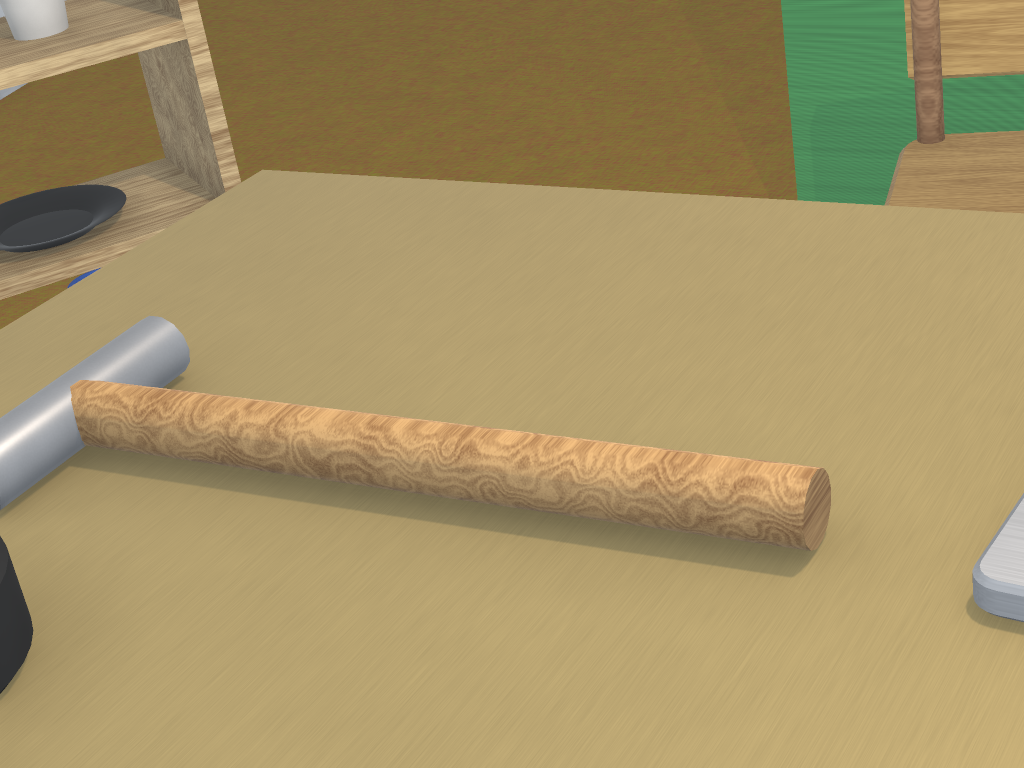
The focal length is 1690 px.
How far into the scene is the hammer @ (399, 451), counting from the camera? 55.7 centimetres or so.
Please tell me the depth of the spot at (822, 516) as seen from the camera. Somewhere near 50.5 centimetres.
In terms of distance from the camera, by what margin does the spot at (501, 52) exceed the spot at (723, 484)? That's about 346.3 centimetres.
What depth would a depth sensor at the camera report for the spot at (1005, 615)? About 45.9 centimetres.
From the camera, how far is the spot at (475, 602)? That's 50.8 centimetres.
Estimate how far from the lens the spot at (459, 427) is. 55.5 centimetres from the camera.
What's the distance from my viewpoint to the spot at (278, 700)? Roughly 48.0 centimetres.
